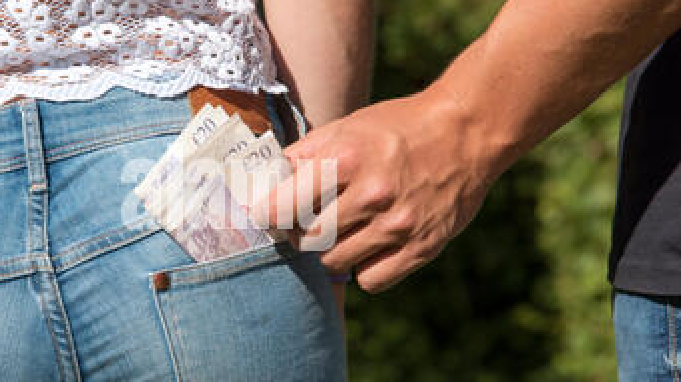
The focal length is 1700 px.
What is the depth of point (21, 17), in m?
1.125
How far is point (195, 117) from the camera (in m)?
1.144
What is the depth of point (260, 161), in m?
1.170
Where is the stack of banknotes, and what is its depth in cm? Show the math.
Pixel: (213, 185)
Endpoints: (185, 250), (242, 119)
Size in pixels = sqrt((242 - 185)**2 + (250 - 119)**2) = 143 px
Real size ~ 9.6 cm
Distance from the camera = focal length * real size / size in pixels = 1700 * 9.6 / 143 = 114.1 cm
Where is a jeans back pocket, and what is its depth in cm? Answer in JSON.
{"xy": [254, 346], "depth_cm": 115.0}
